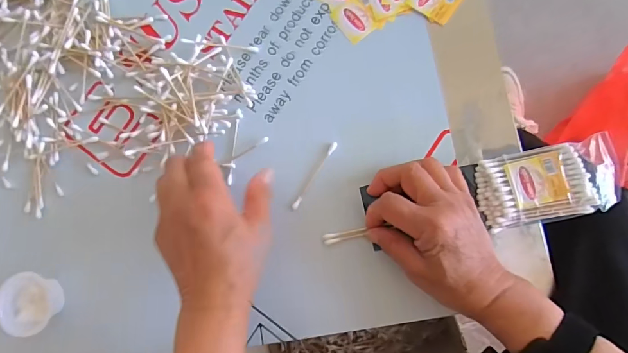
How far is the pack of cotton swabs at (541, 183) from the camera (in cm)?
33.2
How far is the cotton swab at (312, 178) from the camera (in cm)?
36.0
